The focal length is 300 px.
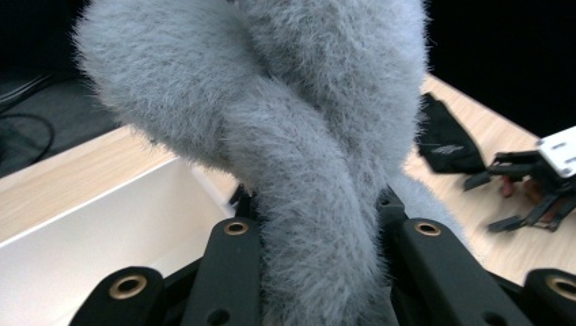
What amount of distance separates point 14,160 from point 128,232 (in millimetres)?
1223

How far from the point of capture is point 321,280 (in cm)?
6.8

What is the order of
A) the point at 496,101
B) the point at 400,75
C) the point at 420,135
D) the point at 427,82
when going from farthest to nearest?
the point at 496,101 → the point at 427,82 → the point at 420,135 → the point at 400,75

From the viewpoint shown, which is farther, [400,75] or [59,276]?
[59,276]

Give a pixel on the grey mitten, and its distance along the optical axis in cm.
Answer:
(299, 169), 7.2 cm

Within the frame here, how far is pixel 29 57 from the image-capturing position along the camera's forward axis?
123.7 cm

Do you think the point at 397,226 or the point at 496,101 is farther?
the point at 496,101

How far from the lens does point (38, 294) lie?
0.810 feet

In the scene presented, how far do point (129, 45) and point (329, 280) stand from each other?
7.8 cm

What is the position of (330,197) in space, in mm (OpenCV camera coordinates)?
(10, 8, 71)

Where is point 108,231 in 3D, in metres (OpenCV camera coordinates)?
(-0.153, 0.058, 0.249)

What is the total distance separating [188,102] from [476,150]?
1.729 feet

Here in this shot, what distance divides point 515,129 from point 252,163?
2.192 feet

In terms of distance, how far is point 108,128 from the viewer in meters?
1.259

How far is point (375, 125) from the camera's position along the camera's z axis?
78mm

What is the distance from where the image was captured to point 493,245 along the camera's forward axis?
1.329 feet

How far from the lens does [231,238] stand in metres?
0.070

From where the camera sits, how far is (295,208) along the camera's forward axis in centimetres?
7.1
